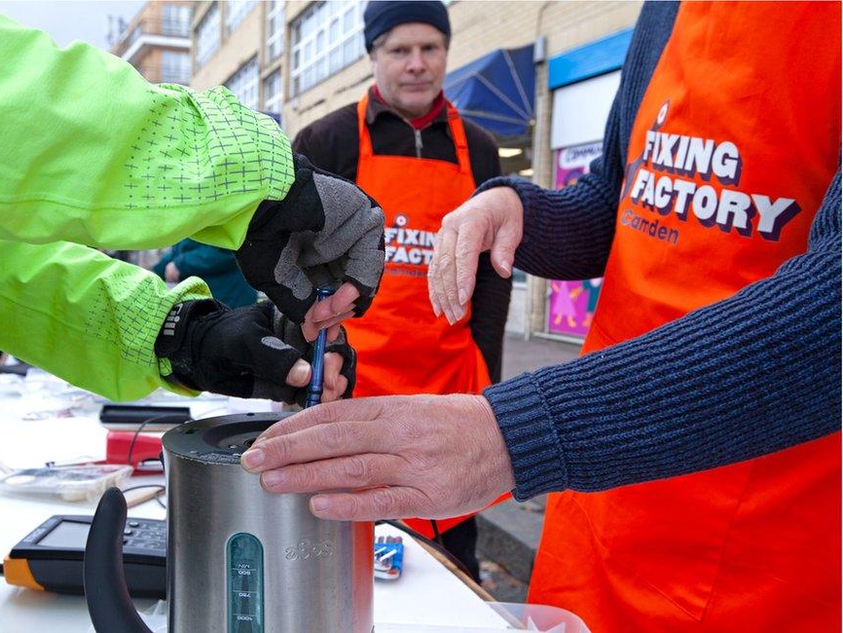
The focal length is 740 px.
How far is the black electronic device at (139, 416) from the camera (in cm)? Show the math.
Endpoints: (98, 416), (191, 416)
Actual size: about 21.7 cm
Apparent size = 191 - 98 = 93 px
Distance from the camera = focal length * actual size / apparent size = 740 * 21.7 / 93 = 172.7 cm
